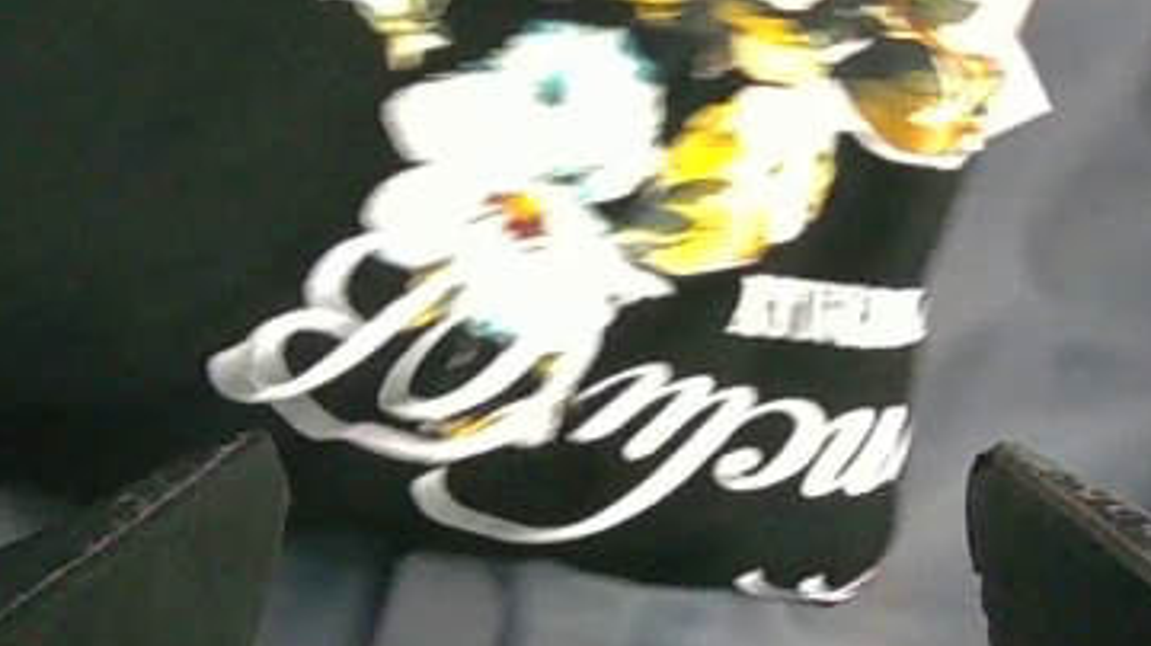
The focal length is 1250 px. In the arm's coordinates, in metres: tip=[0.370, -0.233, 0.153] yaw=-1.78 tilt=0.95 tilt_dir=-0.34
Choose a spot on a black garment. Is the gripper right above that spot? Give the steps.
Black garment: pixel (135, 11)
Spot straight below the gripper: (538, 446)
Offset right in the image ≈ -0.075 m
Offset up in the image ≈ 0.077 m
Image right, in the arm's axes = (cos(yaw), sin(yaw)) = (cos(-1.78), sin(-1.78)) = (-0.208, -0.978)
Image up, in the arm's axes = (-sin(yaw), cos(yaw)) = (0.978, -0.208)
Move = offset right × image right + offset up × image up = -0.075 × (-0.208, -0.978) + 0.077 × (0.978, -0.208) = (0.091, 0.057) m
New position = tip + move = (0.370, -0.233) + (0.091, 0.057) = (0.461, -0.176) m
Length of the move = √(0.091² + 0.057²) = 0.107 m
Lined up (within 0.02 m)? 0.107 ≥ 0.02, so no
